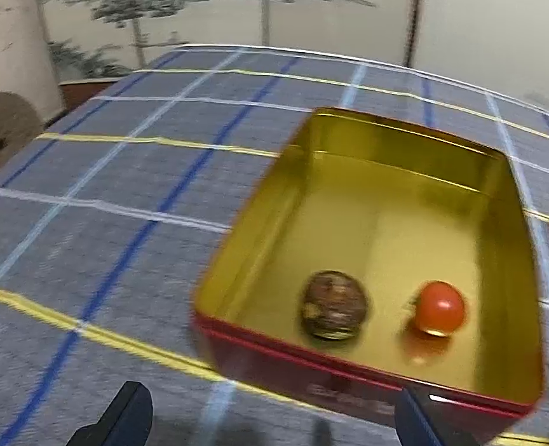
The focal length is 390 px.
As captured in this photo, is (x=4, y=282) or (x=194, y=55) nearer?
(x=4, y=282)

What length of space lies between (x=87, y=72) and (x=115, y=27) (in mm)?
279

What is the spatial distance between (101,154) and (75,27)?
132.9 centimetres

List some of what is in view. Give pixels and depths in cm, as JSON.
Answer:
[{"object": "red tomato", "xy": [440, 307], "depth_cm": 19.8}, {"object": "plaid tablecloth", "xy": [67, 247], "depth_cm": 27.2}, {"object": "tin box", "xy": [521, 260], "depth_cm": 21.3}]

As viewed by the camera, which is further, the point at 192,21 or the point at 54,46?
the point at 54,46

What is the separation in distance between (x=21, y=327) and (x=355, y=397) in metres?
0.215

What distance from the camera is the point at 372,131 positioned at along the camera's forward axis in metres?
0.329

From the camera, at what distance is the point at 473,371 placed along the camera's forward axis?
19.4cm

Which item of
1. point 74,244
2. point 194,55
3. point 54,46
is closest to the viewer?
point 74,244

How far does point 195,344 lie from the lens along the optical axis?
0.694 feet

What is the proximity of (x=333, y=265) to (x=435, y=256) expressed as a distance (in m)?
0.077

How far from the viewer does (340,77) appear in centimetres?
53.1

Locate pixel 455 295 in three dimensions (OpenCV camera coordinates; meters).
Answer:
(0.104, 0.039, 0.203)

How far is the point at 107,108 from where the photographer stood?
18.48 inches

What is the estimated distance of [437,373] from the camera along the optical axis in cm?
19.5

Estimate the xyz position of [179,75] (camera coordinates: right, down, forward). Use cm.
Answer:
(-13.9, -22.4, 54.4)

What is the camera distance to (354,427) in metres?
0.174

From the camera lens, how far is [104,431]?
7.6 cm
